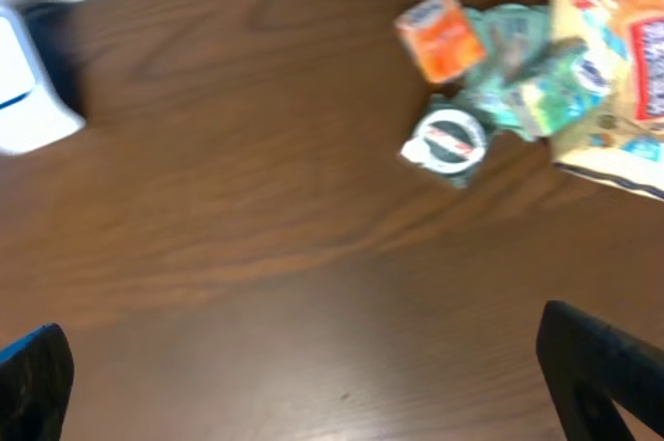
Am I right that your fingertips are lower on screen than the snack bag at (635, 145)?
Yes.
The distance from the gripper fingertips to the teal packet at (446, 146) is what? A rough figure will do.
0.34 m.
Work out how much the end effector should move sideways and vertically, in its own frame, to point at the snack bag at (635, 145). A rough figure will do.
0.27 m right, 0.05 m down.
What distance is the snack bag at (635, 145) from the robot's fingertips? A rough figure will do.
0.38 m.
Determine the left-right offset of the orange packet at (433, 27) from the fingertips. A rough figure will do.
0.13 m right.
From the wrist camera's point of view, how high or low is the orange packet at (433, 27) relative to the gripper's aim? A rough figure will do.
0.03 m up.
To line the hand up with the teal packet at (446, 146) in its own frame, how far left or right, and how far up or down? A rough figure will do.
0.14 m right, 0.06 m down.
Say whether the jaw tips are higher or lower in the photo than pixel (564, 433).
Higher.
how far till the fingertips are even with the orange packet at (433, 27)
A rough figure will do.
0.37 m.
